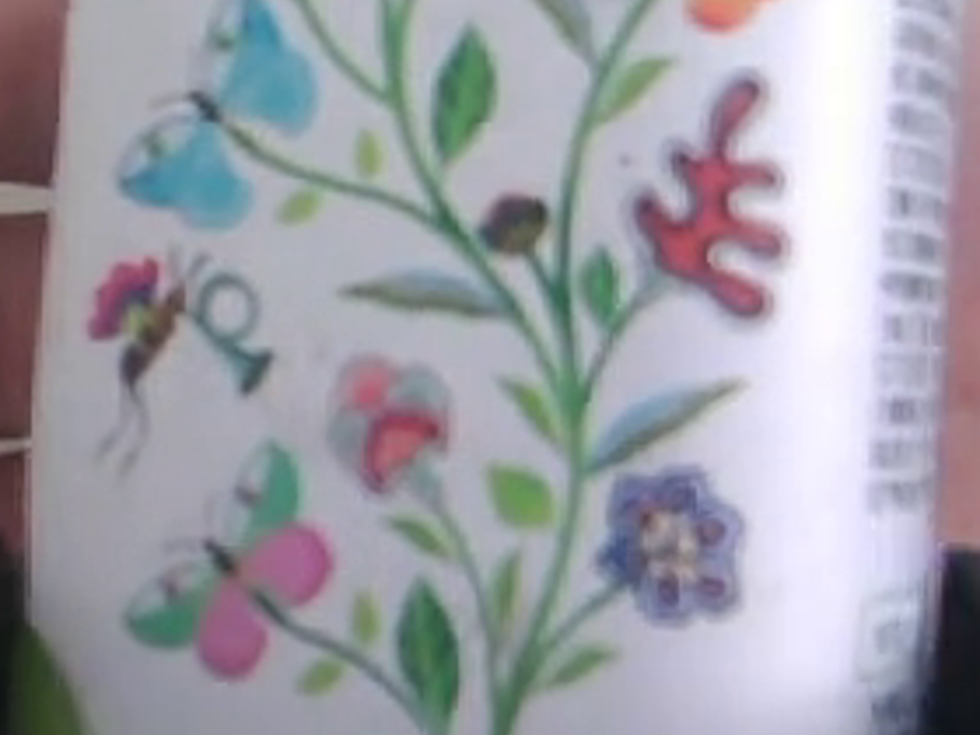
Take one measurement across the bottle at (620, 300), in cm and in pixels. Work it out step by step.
Real span ≈ 5.4 cm
Endpoints: (50, 262), (941, 322)
Apparent span = √((941 − 50)² + (322 − 262)²) = 893 px
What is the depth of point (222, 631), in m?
0.095
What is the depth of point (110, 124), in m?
0.102
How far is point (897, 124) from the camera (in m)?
0.100
